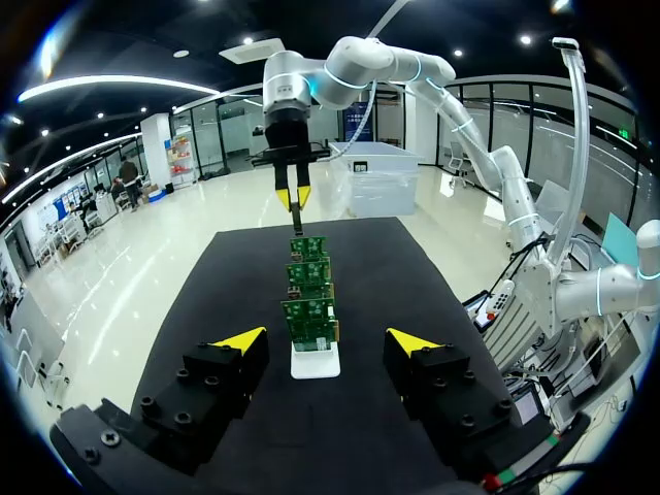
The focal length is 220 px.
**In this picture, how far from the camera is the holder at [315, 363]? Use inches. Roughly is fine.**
13

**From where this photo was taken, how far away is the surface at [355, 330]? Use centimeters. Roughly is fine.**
39

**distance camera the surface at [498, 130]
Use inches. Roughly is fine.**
108

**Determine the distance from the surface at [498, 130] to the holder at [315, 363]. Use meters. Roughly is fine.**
4.71

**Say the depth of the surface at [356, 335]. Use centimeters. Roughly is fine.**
38

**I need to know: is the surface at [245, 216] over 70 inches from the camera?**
yes

